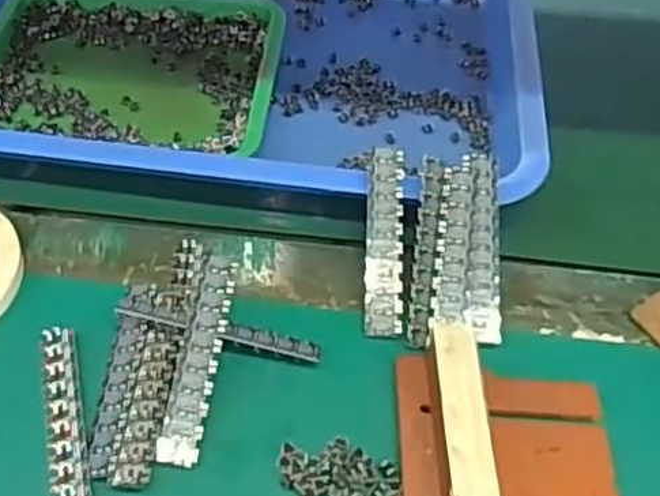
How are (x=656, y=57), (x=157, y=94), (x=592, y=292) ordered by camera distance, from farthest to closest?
(x=656, y=57), (x=157, y=94), (x=592, y=292)

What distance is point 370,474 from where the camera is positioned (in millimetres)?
410

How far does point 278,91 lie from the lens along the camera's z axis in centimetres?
57.1

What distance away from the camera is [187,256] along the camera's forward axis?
48.7 cm

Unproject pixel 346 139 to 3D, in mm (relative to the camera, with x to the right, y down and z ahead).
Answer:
(10, -73, 552)

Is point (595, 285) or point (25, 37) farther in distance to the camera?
point (25, 37)

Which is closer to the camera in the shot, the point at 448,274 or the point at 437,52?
the point at 448,274

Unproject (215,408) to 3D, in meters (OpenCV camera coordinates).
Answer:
(-0.058, 0.080, 0.422)

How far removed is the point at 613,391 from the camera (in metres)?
0.449

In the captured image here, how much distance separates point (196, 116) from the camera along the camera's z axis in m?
0.555

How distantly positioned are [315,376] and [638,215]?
25.0 cm

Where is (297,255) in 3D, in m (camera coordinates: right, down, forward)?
(-0.020, 0.004, 0.494)

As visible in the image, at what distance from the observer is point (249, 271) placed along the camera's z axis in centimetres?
48.4

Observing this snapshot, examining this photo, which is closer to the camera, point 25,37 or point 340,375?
point 340,375

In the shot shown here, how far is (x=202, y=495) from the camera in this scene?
39.8 centimetres

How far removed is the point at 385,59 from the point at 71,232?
267 mm

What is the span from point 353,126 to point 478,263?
147 millimetres

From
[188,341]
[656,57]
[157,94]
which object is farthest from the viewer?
[656,57]

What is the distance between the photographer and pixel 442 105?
580 millimetres

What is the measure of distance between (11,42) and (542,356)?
42.8 cm

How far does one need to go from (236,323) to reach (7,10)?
0.334m

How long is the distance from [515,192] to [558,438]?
0.150 m

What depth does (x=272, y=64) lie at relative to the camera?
0.567m
